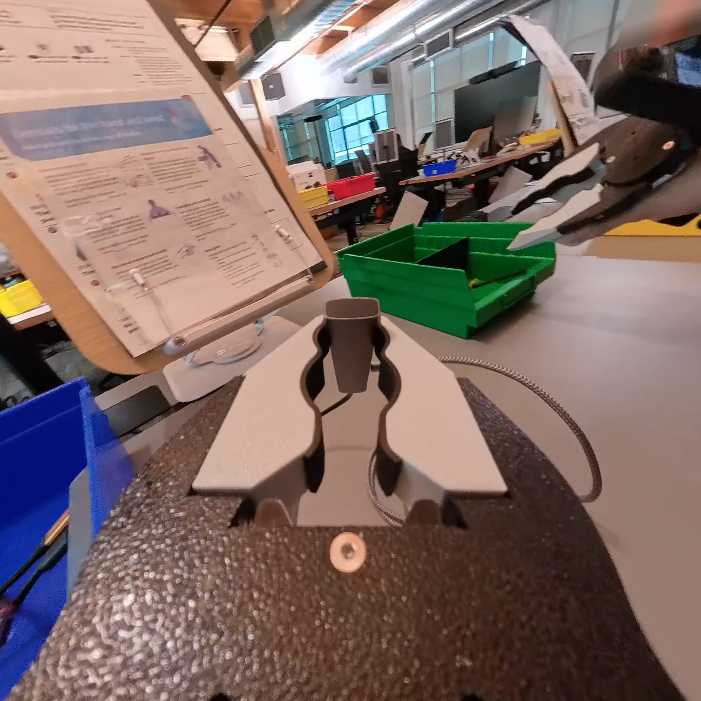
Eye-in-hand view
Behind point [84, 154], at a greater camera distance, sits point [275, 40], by one hundred forty-eight inches.
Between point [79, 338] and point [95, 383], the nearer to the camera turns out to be point [79, 338].
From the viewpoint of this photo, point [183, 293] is fourteen inches away.
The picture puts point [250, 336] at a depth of twenty-one inches.
